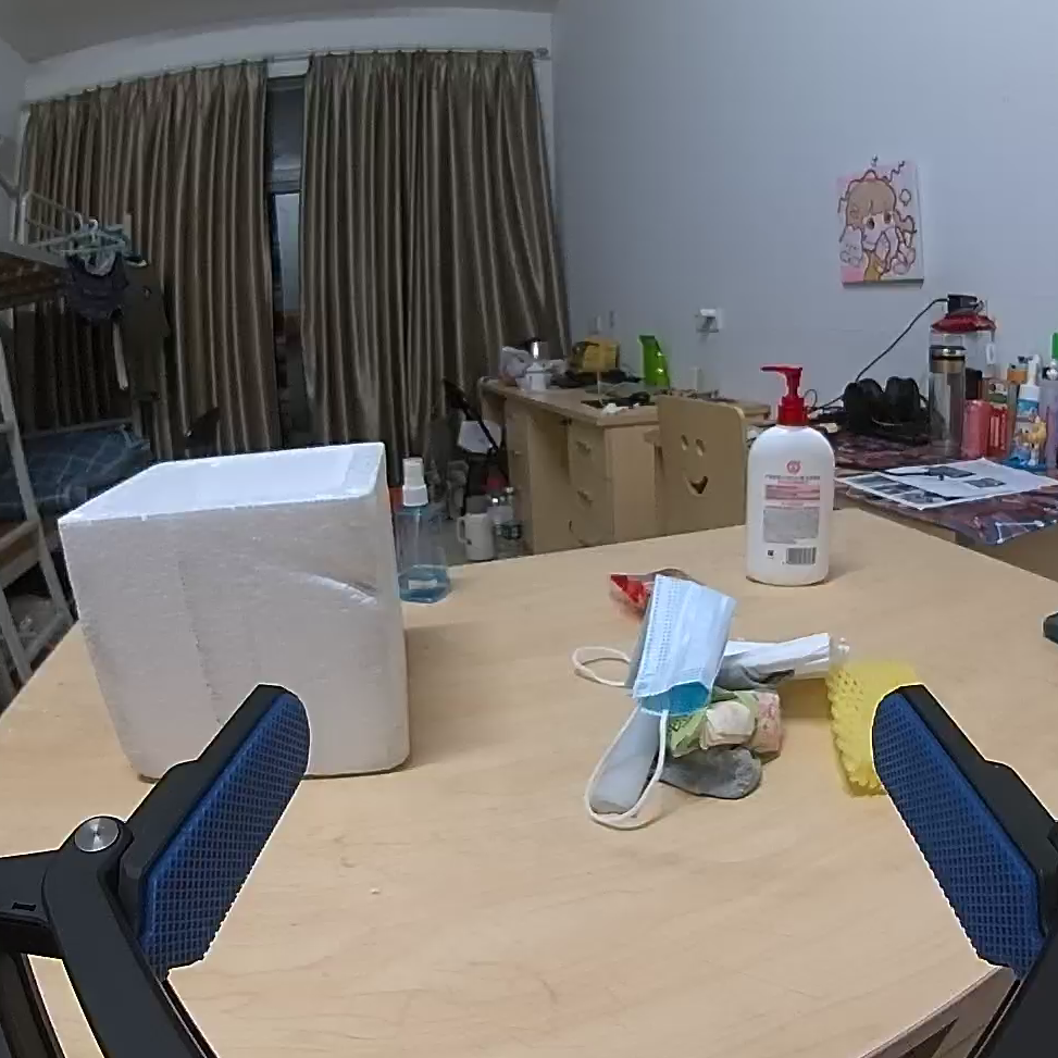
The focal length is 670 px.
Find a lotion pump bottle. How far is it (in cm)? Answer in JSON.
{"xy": [789, 488], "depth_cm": 56.5}
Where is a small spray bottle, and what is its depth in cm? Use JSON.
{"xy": [420, 537], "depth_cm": 57.8}
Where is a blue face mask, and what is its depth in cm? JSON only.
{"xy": [679, 640], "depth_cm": 34.9}
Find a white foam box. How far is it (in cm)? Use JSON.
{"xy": [238, 608], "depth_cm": 29.4}
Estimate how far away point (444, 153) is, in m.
3.38
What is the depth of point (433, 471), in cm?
346.1
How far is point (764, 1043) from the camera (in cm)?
16.8
